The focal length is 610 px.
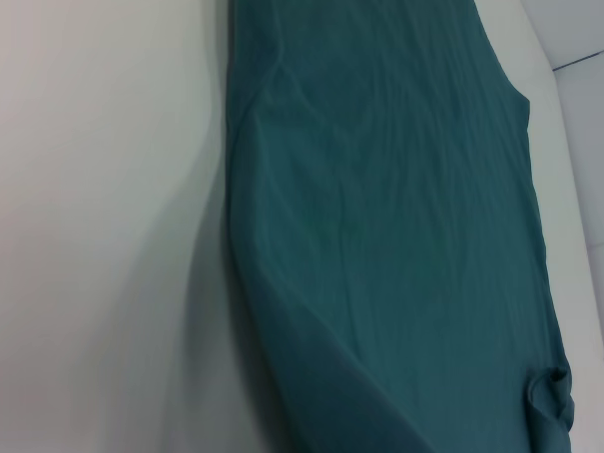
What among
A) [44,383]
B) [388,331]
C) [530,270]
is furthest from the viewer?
[530,270]

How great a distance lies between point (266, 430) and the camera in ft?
0.744

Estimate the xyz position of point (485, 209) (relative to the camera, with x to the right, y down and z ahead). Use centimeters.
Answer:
(16.5, -1.6, 55.1)

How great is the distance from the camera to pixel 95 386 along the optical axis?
0.561ft

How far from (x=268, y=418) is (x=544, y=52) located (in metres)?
1.078

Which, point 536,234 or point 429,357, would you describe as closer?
point 429,357

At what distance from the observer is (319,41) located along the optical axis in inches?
13.66

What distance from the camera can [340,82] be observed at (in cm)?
35.8

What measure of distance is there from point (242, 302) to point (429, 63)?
357mm

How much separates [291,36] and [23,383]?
0.733ft

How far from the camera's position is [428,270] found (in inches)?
15.72

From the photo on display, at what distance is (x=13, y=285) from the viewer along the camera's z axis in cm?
15.8

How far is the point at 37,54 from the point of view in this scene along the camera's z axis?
183 mm

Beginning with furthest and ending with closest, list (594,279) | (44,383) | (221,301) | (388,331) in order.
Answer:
(594,279) → (388,331) → (221,301) → (44,383)

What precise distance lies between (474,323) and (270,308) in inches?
10.19

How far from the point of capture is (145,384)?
185mm

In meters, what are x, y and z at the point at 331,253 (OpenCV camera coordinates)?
(0.015, 0.013, 0.296)

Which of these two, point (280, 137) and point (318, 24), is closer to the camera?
point (280, 137)

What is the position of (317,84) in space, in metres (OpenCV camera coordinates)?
(0.009, -0.077, 0.330)

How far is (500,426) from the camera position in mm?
439

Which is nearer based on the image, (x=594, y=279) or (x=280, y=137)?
(x=280, y=137)

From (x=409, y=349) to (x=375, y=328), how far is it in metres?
0.040

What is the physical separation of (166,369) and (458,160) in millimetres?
385
